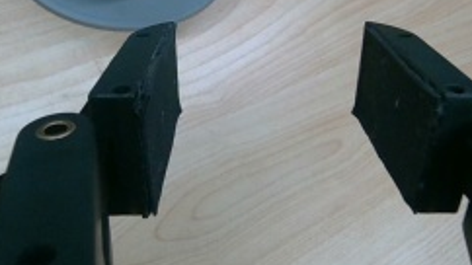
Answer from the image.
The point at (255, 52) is 0.00 metres above the work surface.
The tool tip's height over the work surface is 0.15 metres.
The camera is 0.23 metres above the work surface.
